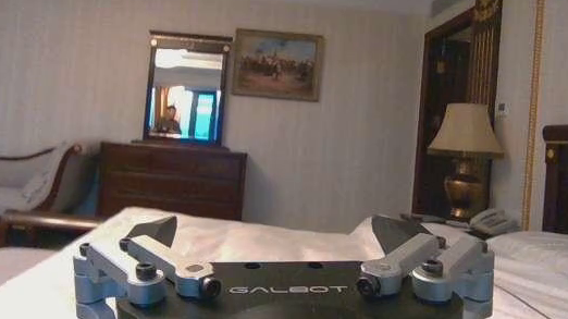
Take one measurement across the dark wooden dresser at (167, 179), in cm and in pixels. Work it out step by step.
Real size ≈ 110.6 cm
Edge pixels: (100, 178), (243, 182)
Size in pixels = √((243 - 100)² + (182 - 178)²) = 143 px
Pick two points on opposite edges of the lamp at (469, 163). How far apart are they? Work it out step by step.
Real size ≈ 57.4 cm
Edge pixels: (448, 105), (481, 196)
Size in pixels = √((481 - 448)² + (196 - 105)²) = 97 px
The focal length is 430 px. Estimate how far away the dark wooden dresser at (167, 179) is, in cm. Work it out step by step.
Depth = focal length · real size / size in pixels = 430 · 110.6 / 143 = 332.6 cm
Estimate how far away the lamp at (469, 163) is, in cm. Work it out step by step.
Depth = focal length · real size / size in pixels = 430 · 57.4 / 97 = 254.5 cm
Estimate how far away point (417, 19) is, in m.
3.901
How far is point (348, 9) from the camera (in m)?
3.878
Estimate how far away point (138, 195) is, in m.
3.294
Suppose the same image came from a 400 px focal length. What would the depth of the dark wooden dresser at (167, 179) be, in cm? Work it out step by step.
Depth = focal length · real size / size in pixels = 400 · 110.6 / 143 = 309.4 cm
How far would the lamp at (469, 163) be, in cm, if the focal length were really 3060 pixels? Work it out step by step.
Depth = focal length · real size / size in pixels = 3060 · 57.4 / 97 = 1810.8 cm
